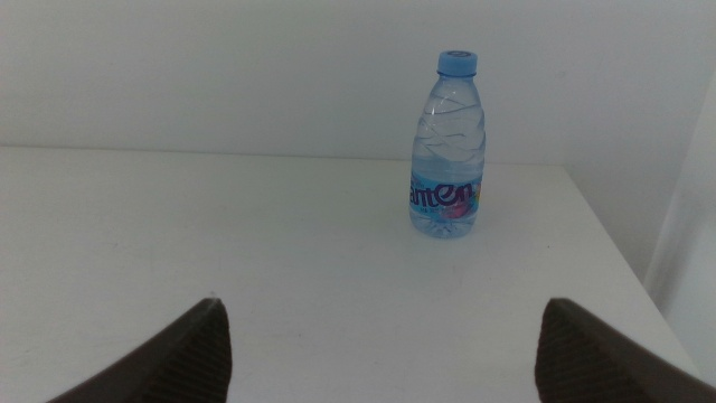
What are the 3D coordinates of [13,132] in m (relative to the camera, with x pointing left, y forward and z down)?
(0.457, 0.673, -0.090)

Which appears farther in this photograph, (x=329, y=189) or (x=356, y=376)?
(x=329, y=189)

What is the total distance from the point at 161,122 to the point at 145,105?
27 millimetres

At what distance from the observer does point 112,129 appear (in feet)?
2.16

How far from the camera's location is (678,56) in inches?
21.79

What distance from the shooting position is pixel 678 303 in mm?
611

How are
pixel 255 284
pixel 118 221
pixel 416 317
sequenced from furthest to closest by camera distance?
pixel 118 221 → pixel 255 284 → pixel 416 317

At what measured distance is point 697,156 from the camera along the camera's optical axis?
0.58m

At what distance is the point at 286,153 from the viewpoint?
0.66 metres

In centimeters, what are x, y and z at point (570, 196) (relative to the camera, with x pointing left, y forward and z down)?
(-23.3, 55.9, -0.5)

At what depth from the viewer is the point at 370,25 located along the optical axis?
568 mm

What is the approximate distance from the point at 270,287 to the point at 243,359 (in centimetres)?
7.9

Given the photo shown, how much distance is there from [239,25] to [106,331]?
37.0cm

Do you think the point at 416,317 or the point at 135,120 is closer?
the point at 416,317

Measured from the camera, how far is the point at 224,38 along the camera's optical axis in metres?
0.59

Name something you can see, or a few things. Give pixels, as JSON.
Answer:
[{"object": "water bottle", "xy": [450, 147]}]

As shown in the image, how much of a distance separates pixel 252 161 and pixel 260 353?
323 mm

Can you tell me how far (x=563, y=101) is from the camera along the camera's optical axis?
589mm
